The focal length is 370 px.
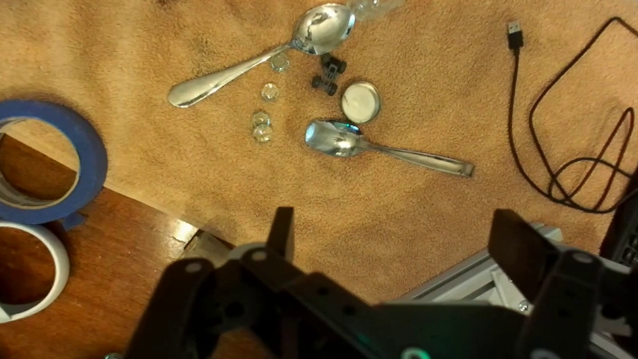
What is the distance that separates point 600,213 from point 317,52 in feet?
1.373

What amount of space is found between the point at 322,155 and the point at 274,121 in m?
0.062

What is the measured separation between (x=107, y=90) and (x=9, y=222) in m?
0.142

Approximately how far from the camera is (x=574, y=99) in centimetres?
45.0

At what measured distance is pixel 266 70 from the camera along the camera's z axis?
1.205 feet

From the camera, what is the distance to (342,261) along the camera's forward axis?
1.349ft

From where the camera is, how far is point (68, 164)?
34.3cm

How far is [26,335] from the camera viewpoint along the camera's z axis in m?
0.355

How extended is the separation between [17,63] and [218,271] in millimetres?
343

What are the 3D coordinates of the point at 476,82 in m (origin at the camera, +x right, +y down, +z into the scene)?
(0.177, -0.113, 0.419)

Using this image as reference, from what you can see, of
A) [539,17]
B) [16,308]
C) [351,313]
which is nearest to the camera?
[351,313]

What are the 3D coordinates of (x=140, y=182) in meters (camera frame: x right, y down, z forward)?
(-0.176, 0.001, 0.355)

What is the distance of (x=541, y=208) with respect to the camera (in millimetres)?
458

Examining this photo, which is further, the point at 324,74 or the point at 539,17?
the point at 539,17

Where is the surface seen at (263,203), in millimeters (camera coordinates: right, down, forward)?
(-61, 23, 384)

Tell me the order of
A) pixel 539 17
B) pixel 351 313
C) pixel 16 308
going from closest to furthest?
pixel 351 313 → pixel 16 308 → pixel 539 17

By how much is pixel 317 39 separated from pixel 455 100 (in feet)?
0.569

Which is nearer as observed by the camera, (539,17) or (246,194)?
(246,194)

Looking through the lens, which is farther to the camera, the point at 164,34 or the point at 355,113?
the point at 355,113

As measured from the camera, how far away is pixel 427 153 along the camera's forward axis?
0.413m

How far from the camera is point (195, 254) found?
1.210 ft

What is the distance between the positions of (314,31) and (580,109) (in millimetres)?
347

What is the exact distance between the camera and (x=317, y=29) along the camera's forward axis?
35.1 cm
